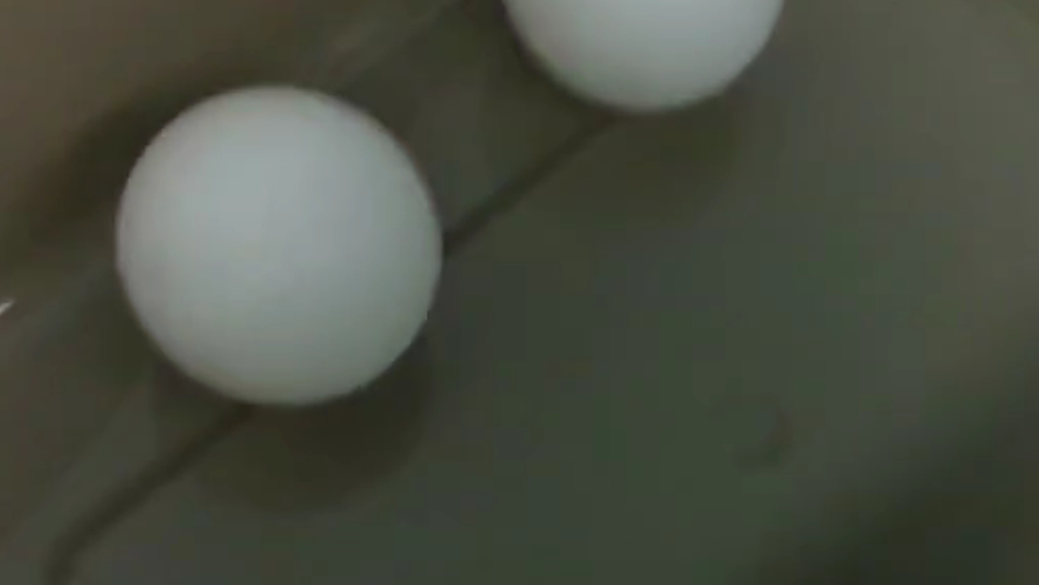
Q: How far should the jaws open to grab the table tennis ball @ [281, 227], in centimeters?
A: It's about 4.0 centimeters across.
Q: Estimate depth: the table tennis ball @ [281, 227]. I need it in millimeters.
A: Looks like 229 millimeters.
